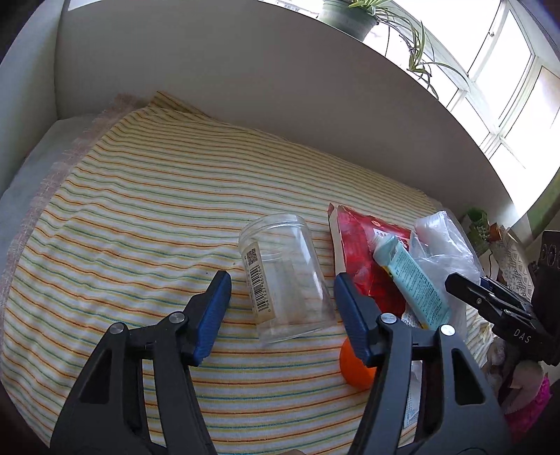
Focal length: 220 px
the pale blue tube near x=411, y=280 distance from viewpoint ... 139 mm
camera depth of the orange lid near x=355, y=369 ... 103 mm
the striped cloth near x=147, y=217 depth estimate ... 137 mm
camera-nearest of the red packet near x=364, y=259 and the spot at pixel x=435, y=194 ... the red packet near x=364, y=259
